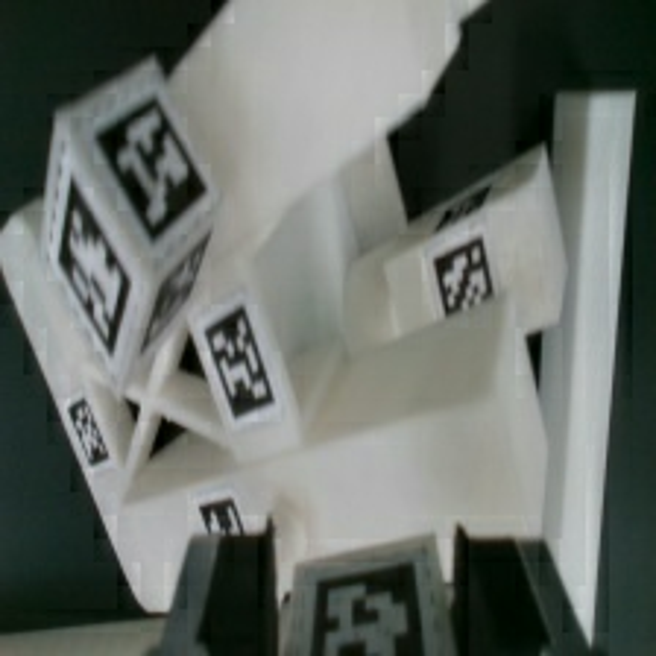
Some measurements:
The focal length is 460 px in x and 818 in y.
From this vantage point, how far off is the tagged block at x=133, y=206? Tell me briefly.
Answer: I'd estimate 11.3 centimetres.
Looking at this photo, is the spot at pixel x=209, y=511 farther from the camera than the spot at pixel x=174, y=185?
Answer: yes
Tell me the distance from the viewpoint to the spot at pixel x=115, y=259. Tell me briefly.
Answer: Roughly 11.2 centimetres from the viewpoint.
